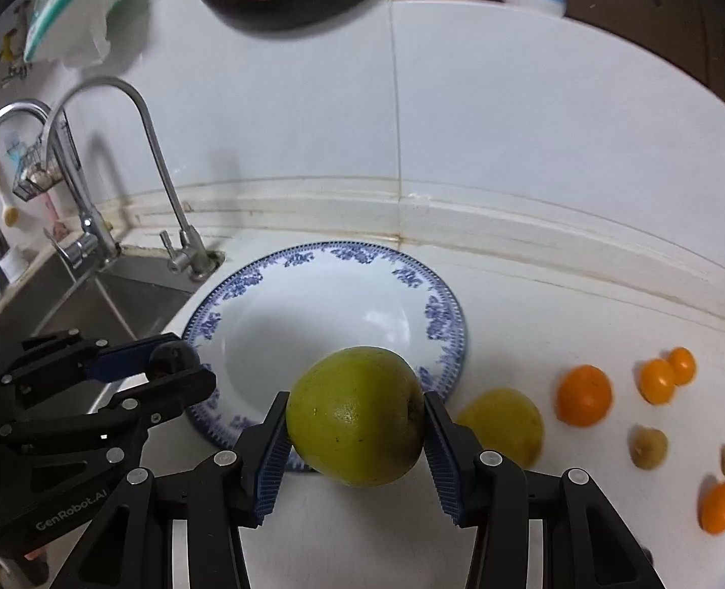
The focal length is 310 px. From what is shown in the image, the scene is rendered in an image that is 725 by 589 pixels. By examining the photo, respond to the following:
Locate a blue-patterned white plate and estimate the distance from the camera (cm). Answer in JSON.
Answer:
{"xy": [332, 301], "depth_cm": 25.2}

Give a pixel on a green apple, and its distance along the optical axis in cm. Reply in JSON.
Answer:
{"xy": [355, 415], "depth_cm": 8.5}

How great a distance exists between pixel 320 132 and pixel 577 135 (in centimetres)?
24.4

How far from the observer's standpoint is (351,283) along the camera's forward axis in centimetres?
26.6

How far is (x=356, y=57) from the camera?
22.0cm

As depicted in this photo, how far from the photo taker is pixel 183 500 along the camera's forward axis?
0.057m

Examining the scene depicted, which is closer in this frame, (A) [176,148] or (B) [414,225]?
(B) [414,225]

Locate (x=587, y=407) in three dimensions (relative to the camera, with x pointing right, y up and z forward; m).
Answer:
(0.133, -0.063, 0.139)

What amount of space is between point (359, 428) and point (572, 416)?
14.6cm

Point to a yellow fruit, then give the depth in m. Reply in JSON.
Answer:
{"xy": [504, 425], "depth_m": 0.124}

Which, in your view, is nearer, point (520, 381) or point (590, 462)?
point (590, 462)

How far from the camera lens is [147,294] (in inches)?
12.80

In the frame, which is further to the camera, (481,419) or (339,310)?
(339,310)

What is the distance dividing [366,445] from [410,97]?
0.269 meters

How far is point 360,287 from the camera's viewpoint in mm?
262

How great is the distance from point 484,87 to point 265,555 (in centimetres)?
36.0

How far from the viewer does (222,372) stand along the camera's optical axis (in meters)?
0.203

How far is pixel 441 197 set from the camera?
0.290 meters

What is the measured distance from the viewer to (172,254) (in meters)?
0.290

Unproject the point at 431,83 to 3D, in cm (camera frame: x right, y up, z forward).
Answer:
(6.0, 18.3, 22.0)
